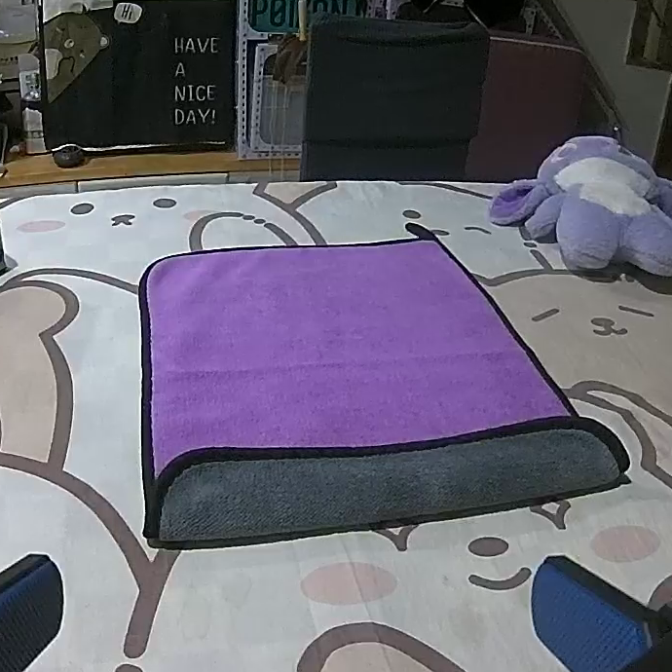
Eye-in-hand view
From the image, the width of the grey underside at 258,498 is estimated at 4 cm.
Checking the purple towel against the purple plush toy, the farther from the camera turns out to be the purple plush toy.
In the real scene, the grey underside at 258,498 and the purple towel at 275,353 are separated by 16 cm, point to point.
